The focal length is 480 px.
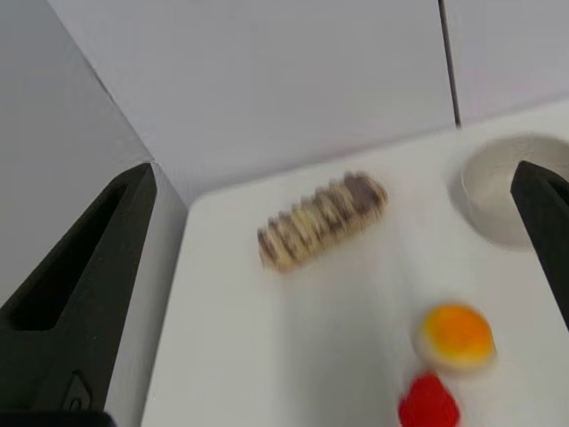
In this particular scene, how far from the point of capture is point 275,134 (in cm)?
62.6

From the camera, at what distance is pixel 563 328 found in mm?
384

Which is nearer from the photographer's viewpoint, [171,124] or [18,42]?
[18,42]

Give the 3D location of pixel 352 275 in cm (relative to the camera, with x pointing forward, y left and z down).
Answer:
(50.1, -7.2, 6.5)

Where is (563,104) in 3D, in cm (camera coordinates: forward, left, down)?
(56.6, -34.3, -13.4)

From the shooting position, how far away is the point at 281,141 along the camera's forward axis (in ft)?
2.082

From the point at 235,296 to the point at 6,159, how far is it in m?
0.261

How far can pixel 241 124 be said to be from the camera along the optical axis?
617 mm

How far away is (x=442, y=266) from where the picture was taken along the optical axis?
0.467 metres

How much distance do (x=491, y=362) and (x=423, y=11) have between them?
35.9 centimetres

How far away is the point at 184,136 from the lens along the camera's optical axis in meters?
0.635

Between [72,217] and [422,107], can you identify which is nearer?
[72,217]

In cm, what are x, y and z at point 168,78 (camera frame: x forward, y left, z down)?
(57.3, 13.8, -16.2)

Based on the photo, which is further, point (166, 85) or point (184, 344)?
point (166, 85)

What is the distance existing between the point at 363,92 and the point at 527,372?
35.5cm

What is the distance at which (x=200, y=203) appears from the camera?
684 mm

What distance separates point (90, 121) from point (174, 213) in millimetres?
188

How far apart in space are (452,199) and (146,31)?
1.275 feet

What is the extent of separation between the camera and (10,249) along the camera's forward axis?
38.6cm

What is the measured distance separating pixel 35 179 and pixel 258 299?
24.7 cm

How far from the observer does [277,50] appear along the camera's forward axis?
0.543 meters

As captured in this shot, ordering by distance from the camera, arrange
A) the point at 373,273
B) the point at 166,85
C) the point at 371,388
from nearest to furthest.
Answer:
the point at 371,388 < the point at 373,273 < the point at 166,85

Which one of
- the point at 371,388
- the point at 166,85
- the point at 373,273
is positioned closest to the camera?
the point at 371,388
